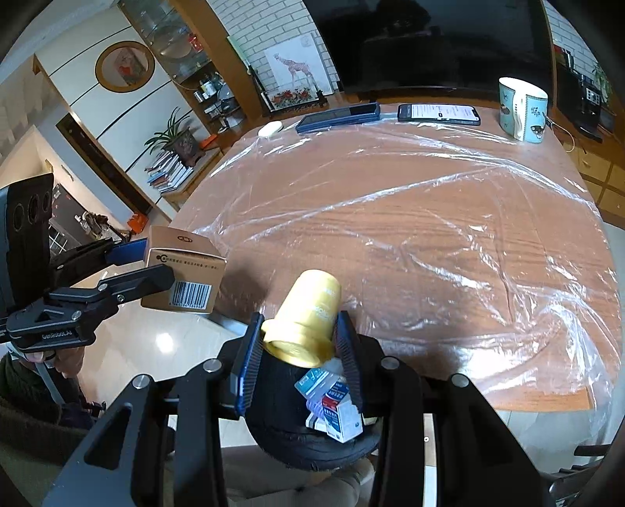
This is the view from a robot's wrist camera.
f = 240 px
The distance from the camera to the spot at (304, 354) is 100 millimeters.
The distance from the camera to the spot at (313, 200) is 290 millimeters.
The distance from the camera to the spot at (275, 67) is 1348 millimeters.
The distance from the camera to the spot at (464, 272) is 166 millimeters.
